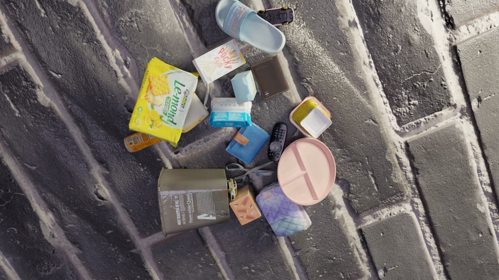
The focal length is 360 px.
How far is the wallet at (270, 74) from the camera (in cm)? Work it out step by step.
Opposite edges: (263, 61), (276, 94)
Physical size ≈ 11.9 cm
Size in the image = √((276 − 263)² + (94 − 61)²) = 35 px
Depth = focal length × physical size ÷ size in the image = 360 × 11.9 ÷ 35 = 122.4 cm
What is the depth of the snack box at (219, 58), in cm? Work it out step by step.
Opposite edges: (198, 73), (240, 50)
Physical size ≈ 14.9 cm
Size in the image = √((240 − 198)² + (73 − 50)²) = 48 px
Depth = focal length × physical size ÷ size in the image = 360 × 14.9 ÷ 48 = 111.8 cm
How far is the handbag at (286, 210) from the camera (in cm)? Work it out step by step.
Opposite edges: (268, 185), (296, 233)
Physical size ≈ 19.6 cm
Size in the image = √((296 − 268)² + (233 − 185)²) = 56 px
Depth = focal length × physical size ÷ size in the image = 360 × 19.6 ÷ 56 = 126.0 cm
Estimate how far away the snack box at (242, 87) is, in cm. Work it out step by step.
Opposite edges: (240, 72), (248, 101)
Physical size ≈ 9.4 cm
Size in the image = √((248 − 240)² + (101 − 72)²) = 30 px
Depth = focal length × physical size ÷ size in the image = 360 × 9.4 ÷ 30 = 112.8 cm
